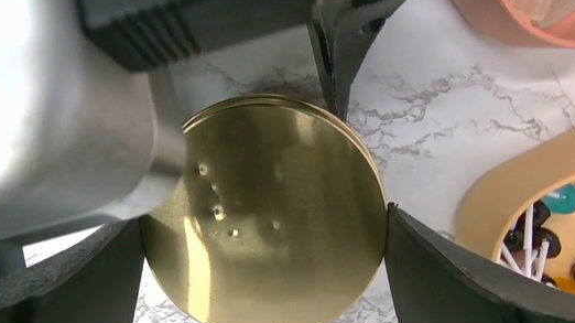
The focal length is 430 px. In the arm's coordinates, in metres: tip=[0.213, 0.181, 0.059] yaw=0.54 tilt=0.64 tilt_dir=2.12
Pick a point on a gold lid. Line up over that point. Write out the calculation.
Gold lid: at (264, 244)
Spot straight below the gripper: (263, 205)
Offset right in the picture ≈ 0.001 m
Offset up in the picture ≈ -0.009 m
Picture right, in the arm's axes = (cos(yaw), sin(yaw)) = (cos(0.54), sin(0.54)) = (0.858, 0.514)
Picture up, in the arm's axes = (-sin(yaw), cos(yaw)) = (-0.514, 0.858)
Move = offset right × picture right + offset up × picture up = 0.001 × (0.858, 0.514) + (-0.009) × (-0.514, 0.858) = (0.005, -0.007) m
New position = tip + move = (0.213, 0.181) + (0.005, -0.007) = (0.218, 0.174) m
Distance to move = √(0.005² + (-0.007)²) = 0.009 m
Lined up before moving (within 0.02 m)? 0.009 < 0.02, so yes
